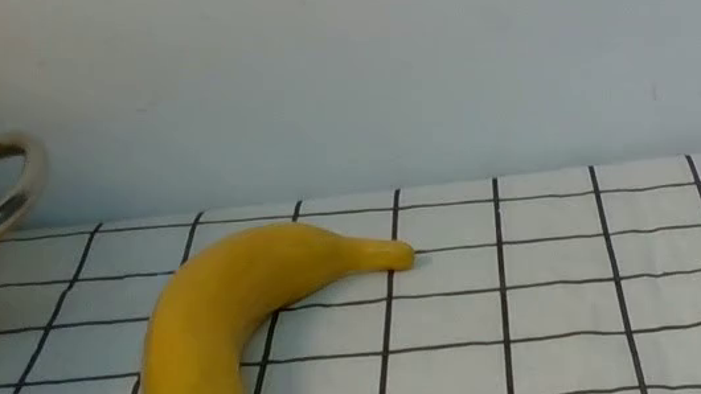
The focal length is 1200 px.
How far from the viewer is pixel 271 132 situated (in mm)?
586

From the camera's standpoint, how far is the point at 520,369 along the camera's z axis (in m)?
0.437

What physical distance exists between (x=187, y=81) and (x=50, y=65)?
61 mm

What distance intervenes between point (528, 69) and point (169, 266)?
188mm

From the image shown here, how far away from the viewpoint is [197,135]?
23.18 inches

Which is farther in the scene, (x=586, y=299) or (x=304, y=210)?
(x=304, y=210)

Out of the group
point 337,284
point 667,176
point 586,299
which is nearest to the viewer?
point 586,299

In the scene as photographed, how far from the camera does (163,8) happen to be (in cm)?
55.8

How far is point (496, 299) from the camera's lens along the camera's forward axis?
0.483 metres

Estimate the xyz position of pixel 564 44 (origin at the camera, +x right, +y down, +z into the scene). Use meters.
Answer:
(0.098, -0.070, 0.556)

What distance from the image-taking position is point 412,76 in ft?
1.862

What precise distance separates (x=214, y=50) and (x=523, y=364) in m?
0.220

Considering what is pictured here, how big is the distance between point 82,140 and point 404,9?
0.167 meters

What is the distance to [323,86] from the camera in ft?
1.877

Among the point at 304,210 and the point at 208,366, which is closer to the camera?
the point at 208,366

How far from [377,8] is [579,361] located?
0.200 m

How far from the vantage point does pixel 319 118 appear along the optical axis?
580 millimetres

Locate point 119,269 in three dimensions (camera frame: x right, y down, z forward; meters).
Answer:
(-0.103, 0.033, 0.554)

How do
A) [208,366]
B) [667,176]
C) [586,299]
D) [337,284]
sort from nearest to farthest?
1. [208,366]
2. [586,299]
3. [337,284]
4. [667,176]

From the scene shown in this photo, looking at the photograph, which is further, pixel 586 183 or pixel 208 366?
pixel 586 183

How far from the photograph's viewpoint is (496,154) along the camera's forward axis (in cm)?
58.5

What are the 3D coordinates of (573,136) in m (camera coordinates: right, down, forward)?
(0.108, -0.030, 0.579)

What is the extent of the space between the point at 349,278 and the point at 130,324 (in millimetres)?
93
